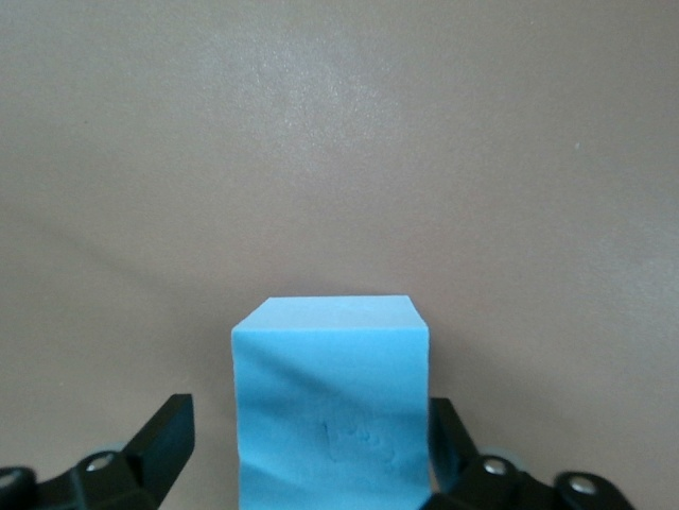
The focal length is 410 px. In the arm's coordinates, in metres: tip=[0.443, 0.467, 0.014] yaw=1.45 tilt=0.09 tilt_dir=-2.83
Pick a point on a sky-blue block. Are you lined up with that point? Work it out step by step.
Sky-blue block: at (331, 369)
Going straight down, the gripper lands at: (315, 406)
Gap right in the image: about 0.010 m
Gap up in the image: about 0.028 m
Image right, in the arm's axes = (cos(yaw), sin(yaw)) = (cos(1.45), sin(1.45)) = (0.121, 0.993)
Image up, in the arm's axes = (-sin(yaw), cos(yaw)) = (-0.993, 0.121)
Move = gap right * image right + gap up * image up = 0.010 * (0.121, 0.993) + 0.028 * (-0.993, 0.121) = (-0.027, 0.013) m
Target = tip + move = (0.443, 0.467) + (-0.027, 0.013) = (0.416, 0.480) m
Length of the move = sqrt((-0.027)^2 + 0.013^2) = 0.030 m
Lined up (within 0.02 m)? 0.030 >= 0.02, so no
